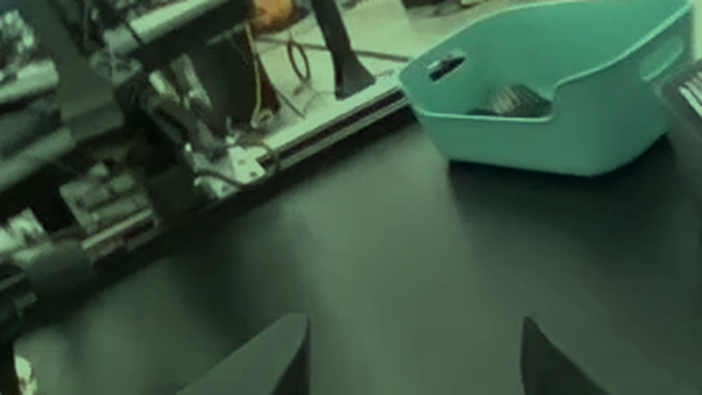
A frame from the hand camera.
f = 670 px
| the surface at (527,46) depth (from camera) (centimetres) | 59.4 |
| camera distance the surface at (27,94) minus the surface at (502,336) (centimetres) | 83.9 |
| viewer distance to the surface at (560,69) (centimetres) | 58.0 |
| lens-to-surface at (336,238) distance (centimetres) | 52.7 |
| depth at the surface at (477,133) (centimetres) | 49.5 |
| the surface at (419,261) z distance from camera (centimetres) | 45.2 |
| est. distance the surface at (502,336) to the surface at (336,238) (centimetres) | 20.2 |
